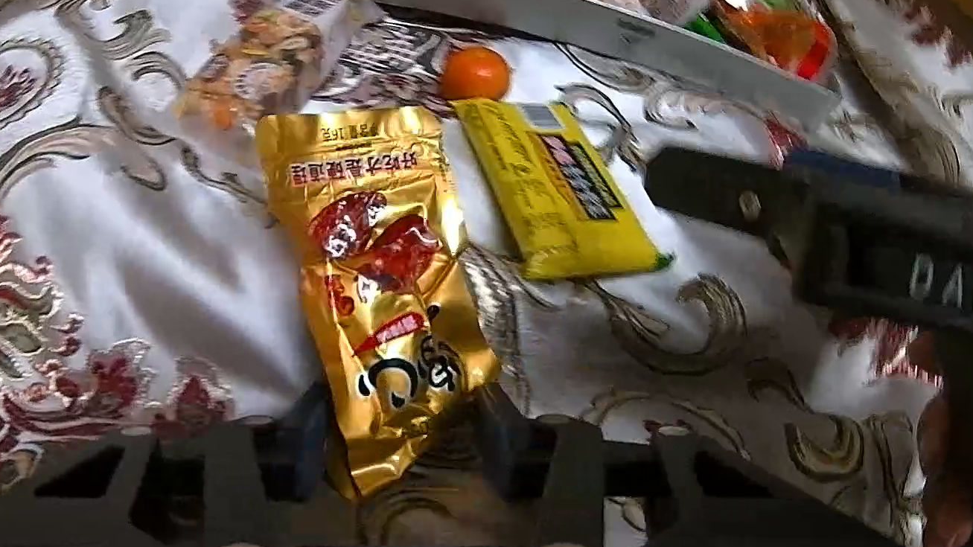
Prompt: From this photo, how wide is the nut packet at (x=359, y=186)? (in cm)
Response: about 4.2 centimetres

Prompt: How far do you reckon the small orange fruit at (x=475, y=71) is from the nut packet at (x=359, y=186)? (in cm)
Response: about 13.9 centimetres

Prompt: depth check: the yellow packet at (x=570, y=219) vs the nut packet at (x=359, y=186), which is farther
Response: the yellow packet

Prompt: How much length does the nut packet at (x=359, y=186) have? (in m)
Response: about 0.090 metres

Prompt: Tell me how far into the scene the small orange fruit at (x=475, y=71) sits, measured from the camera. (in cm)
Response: about 25.3 centimetres

